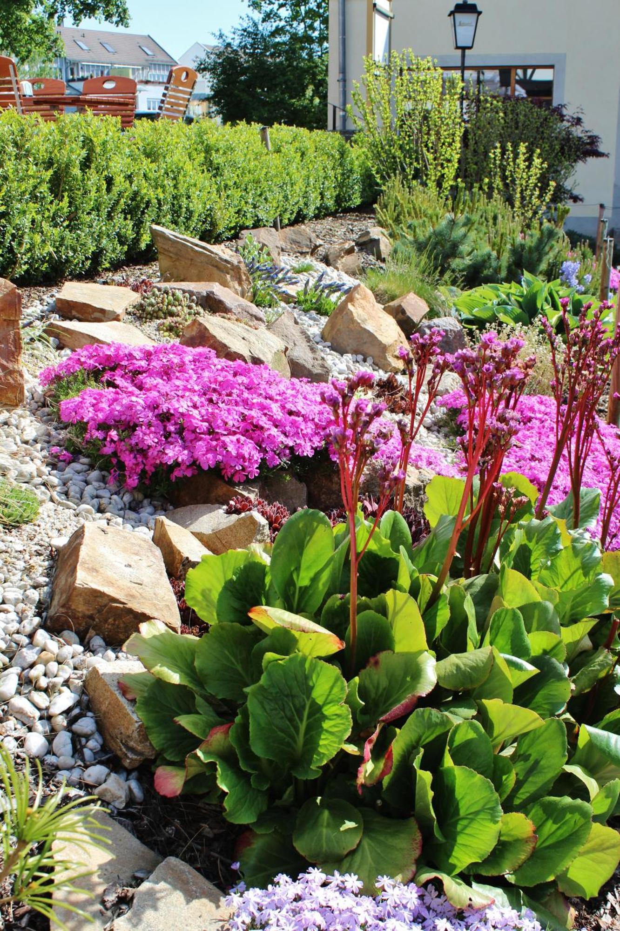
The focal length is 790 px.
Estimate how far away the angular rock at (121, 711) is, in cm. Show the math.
Edge pixels: (114, 661), (129, 769)
Real size ~ 32.0 cm
Apparent size = sqrt((129 - 114)**2 + (769 - 661)**2) = 109 px
Depth = focal length * real size / apparent size = 790 * 32.0 / 109 = 231.9 cm
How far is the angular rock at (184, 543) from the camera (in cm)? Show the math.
Edge pixels: (154, 520), (198, 563)
Real size ~ 24.1 cm
Apparent size = sqrt((198 - 154)**2 + (563 - 520)**2) = 62 px
Depth = focal length * real size / apparent size = 790 * 24.1 / 62 = 307.1 cm
